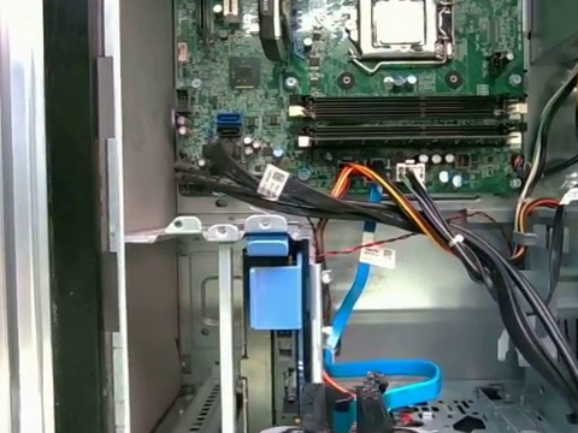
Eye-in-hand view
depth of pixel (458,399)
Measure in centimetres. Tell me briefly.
Around 33.8 cm.
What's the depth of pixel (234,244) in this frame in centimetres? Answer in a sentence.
It's 20.3 cm away.
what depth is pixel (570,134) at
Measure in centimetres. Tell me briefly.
Depth: 33.3 cm.
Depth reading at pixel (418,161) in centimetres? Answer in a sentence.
That's 32.5 cm.
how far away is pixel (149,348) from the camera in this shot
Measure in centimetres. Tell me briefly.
Looks like 28.5 cm.
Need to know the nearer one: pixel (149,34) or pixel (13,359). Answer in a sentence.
Pixel (149,34) is closer to the camera.
